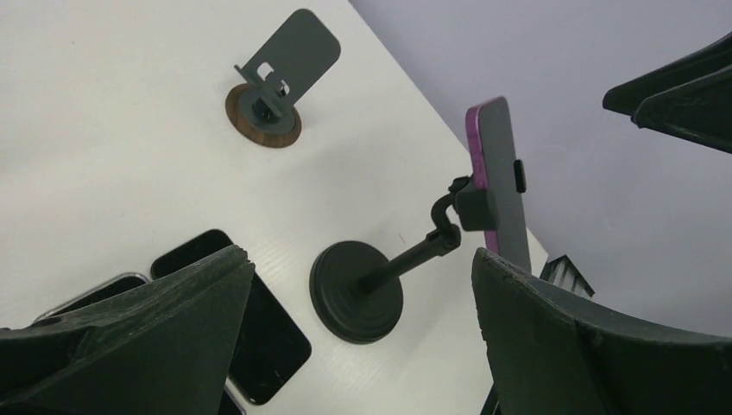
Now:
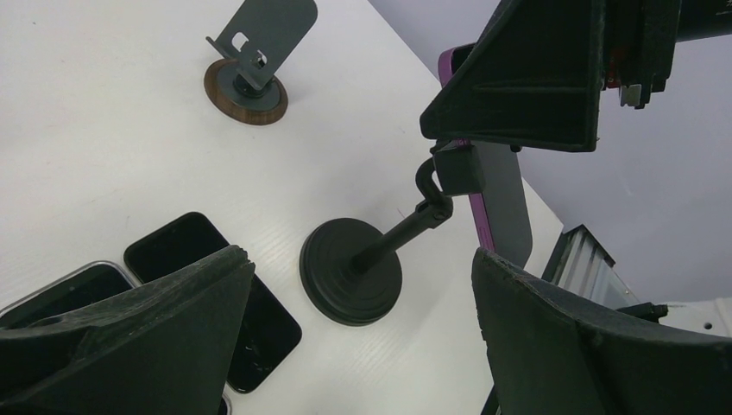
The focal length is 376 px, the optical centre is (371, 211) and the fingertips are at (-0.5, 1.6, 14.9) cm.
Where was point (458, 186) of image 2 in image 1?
[475, 223]
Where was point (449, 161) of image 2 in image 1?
[468, 200]
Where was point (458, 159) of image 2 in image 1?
[477, 199]
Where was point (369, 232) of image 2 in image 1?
[375, 256]
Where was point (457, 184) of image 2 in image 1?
[474, 221]
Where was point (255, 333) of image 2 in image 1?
[268, 349]
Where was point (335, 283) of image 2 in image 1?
[343, 302]
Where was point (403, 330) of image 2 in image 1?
[403, 349]
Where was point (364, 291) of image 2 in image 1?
[369, 312]
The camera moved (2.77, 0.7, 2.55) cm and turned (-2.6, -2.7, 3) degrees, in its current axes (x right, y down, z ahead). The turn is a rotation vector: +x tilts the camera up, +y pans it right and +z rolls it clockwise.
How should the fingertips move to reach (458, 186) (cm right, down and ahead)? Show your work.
In image 1: (475, 223)
Lens distortion: small
Corrected for the turn = (475, 223) rotated by (2.6, 2.7, -3) degrees = (494, 200)
Disparity in x = 494 - 458 = 36 px
Pixels from centre = 494 - 371 = 123 px
Depth = (focal length * move right - pixels from centre * move ahead) / disparity = (376 * 2.77 - 123 * 2.55) / 36 = (1041.52 - 313.65) / 36 = 727.87 / 36 = 20.2 cm
Right of the camera = (x - centre x) * depth / focal length = (458 - 371) * 20.2 / 376 = 4.7 cm
Down from the camera = (y - centre y) * depth / focal length = (186 - 211) * 20.2 / 376 = -1.3 cm
Offset = (right, down, depth) - fingertips = (4.7, -1.3, 20.2) - (-0.5, 1.6, 14.9) = (5.2, -2.9, 5.3) cm
Between the fingers? no
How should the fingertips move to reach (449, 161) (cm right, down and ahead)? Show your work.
In image 1: (468, 200)
Lens distortion: small
Corrected for the turn = (468, 200) rotated by (2.6, 2.7, -3) degrees = (486, 177)
Disparity in x = 486 - 449 = 37 px
Pixels from centre = 486 - 371 = 115 px
Depth = (focal length * move right - pixels from centre * move ahead) / disparity = (376 * 2.77 - 115 * 2.55) / 37 = (1041.52 - 293.25) / 37 = 748.27 / 37 = 20.2 cm
Right of the camera = (x - centre x) * depth / focal length = (449 - 371) * 20.2 / 376 = 4.2 cm
Down from the camera = (y - centre y) * depth / focal length = (161 - 211) * 20.2 / 376 = -2.7 cm
Offset = (right, down, depth) - fingertips = (4.2, -2.7, 20.2) - (-0.5, 1.6, 14.9) = (4.7, -4.3, 5.3) cm
Between the fingers? no
